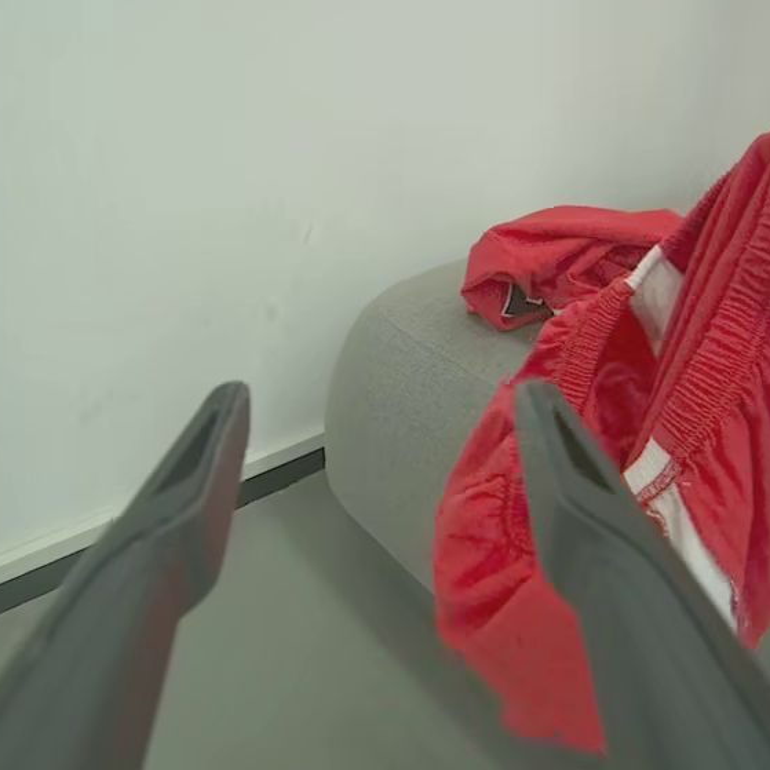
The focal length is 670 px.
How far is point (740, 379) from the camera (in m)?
0.242
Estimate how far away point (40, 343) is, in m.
0.572
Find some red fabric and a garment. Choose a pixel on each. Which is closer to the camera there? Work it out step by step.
Red fabric: at (558, 252), depth ≈ 49.0 cm
Garment: at (723, 360), depth ≈ 24.4 cm
Comparison: 24.4 < 49.0
Closer to the camera: garment
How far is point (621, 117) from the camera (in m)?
0.982
